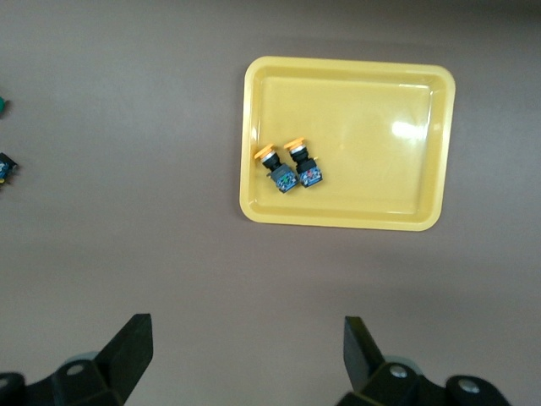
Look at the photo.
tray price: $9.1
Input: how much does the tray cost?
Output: $9.1
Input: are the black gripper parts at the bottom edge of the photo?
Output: yes, there are black gripper parts at the bottom left and bottom right.
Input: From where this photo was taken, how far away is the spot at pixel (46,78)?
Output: ~21.6 in
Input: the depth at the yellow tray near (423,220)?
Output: ~21.7 in
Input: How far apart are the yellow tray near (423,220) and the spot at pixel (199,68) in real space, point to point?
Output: ~17.9 in
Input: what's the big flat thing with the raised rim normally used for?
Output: holding or carrying things
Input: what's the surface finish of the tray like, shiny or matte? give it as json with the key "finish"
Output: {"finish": "shiny"}
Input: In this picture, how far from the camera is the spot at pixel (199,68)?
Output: ~21.4 in
